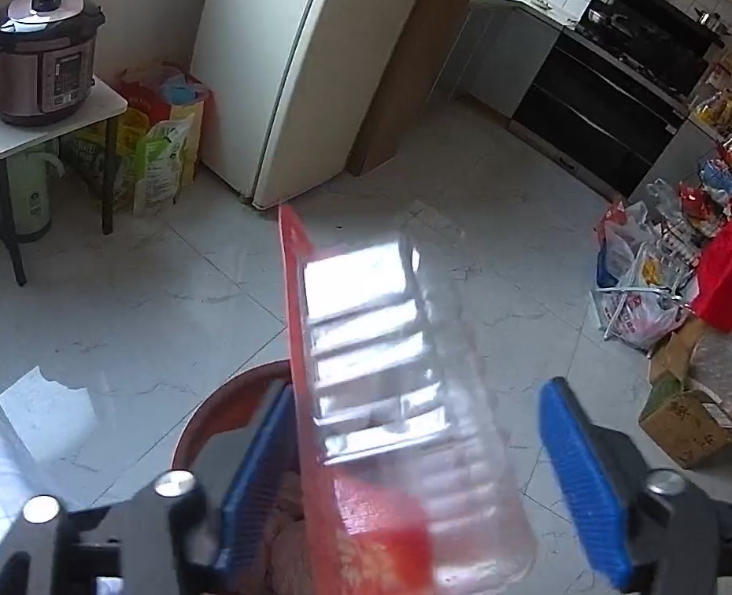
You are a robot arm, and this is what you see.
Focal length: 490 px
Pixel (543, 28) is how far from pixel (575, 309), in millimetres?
Somewhere around 1765 mm.
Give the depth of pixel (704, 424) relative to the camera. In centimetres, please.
The depth is 132.7 cm.
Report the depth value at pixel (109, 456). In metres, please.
Maybe 0.916 m.
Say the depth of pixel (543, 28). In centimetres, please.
Depth: 242.4 cm.
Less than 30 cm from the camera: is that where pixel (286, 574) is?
No.
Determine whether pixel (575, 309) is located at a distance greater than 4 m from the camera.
No.
